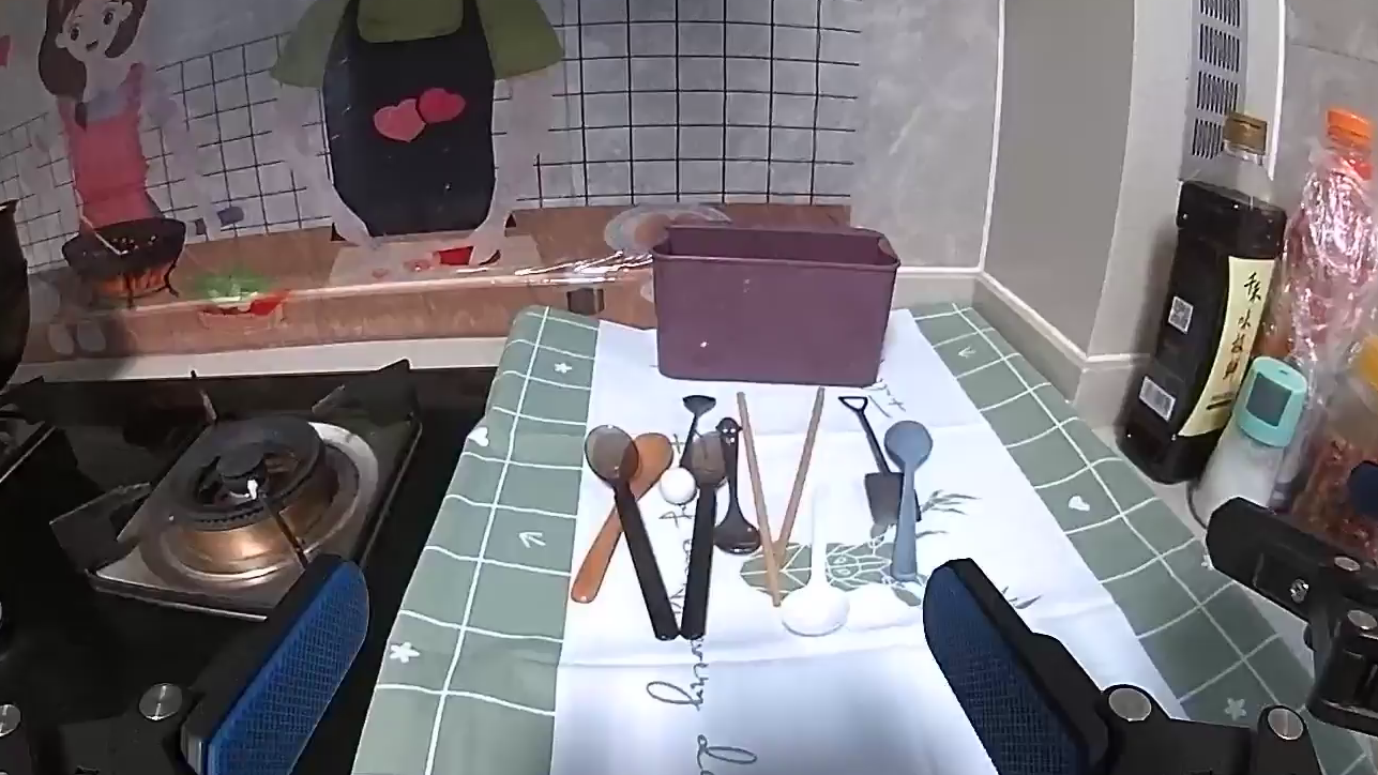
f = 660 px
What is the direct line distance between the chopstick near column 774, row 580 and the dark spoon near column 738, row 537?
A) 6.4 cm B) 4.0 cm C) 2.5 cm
B
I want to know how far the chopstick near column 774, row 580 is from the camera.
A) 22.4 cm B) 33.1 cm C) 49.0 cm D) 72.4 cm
B
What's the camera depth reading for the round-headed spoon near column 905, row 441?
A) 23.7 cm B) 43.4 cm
B
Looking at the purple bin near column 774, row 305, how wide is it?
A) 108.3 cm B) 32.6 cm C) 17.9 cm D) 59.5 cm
C
